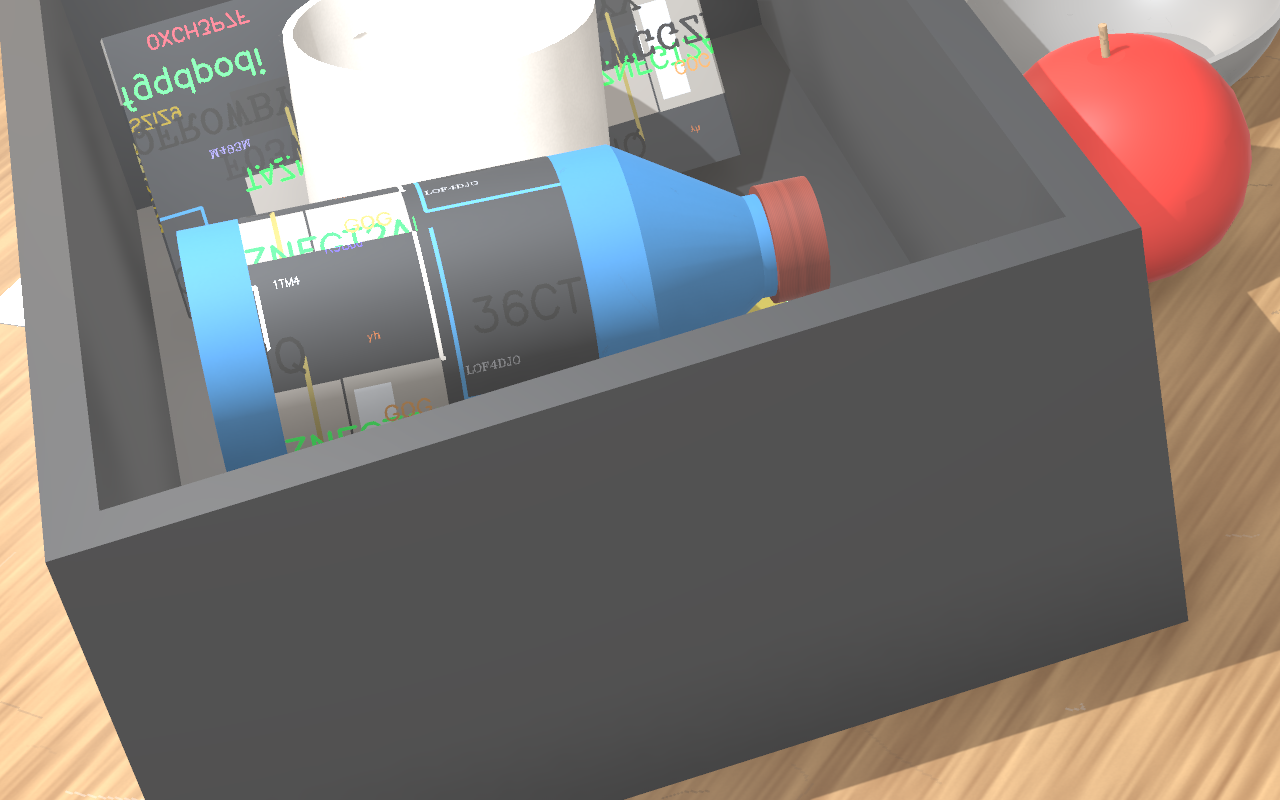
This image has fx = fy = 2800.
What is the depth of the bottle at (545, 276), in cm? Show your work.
Real size ≈ 15.5 cm
Endpoints: (199, 352), (821, 216)
Size in the image = sqrt((821 - 199)^2 + (352 - 216)^2) = 637 px
Distance = focal length * real size / size in the image = 2800 * 15.5 / 637 = 68.1 cm
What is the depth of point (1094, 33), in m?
0.953
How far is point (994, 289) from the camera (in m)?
0.644
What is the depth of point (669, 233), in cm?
67.2
